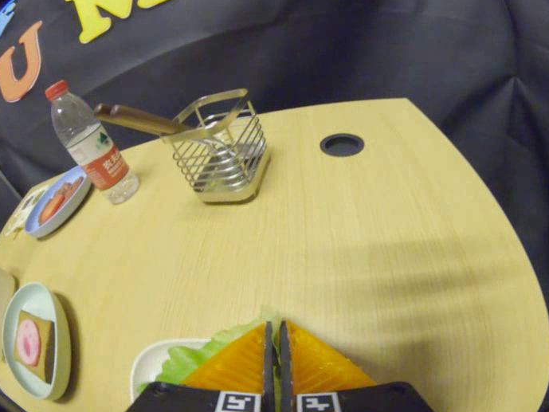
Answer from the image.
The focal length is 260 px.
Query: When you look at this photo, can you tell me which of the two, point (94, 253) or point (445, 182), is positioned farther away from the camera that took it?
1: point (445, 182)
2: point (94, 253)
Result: 2
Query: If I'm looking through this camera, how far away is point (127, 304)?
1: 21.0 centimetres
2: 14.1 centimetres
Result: 1
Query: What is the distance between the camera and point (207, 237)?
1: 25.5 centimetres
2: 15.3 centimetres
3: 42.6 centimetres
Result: 1
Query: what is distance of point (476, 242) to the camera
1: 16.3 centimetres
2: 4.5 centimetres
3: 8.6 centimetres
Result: 1
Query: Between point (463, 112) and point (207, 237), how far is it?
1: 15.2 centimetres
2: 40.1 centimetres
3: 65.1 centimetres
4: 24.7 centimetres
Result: 3
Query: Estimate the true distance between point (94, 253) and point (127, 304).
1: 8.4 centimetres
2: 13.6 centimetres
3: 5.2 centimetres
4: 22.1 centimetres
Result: 2
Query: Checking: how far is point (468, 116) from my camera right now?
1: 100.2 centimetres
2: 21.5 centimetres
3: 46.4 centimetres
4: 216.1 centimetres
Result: 3
